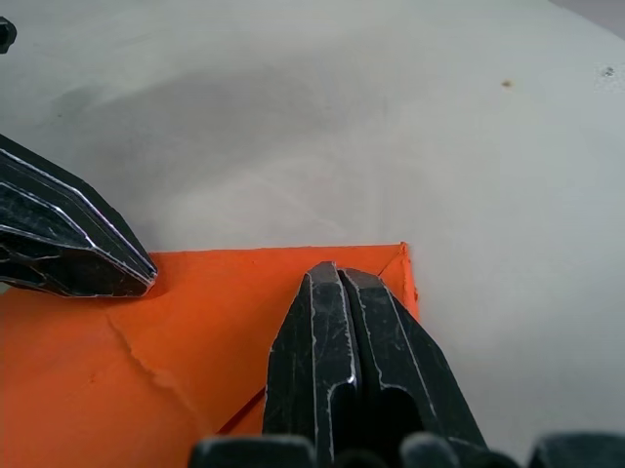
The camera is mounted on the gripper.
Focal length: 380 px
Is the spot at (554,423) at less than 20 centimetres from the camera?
yes
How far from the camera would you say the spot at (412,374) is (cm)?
The spot at (412,374) sits about 6.0 centimetres away.
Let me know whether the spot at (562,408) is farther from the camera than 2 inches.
yes
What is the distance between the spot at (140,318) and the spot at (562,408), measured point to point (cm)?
It's about 10.7 centimetres.
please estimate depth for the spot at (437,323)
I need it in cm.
The camera is 9.7 centimetres from the spot at (437,323).
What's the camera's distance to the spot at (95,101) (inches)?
Around 5.8 inches.
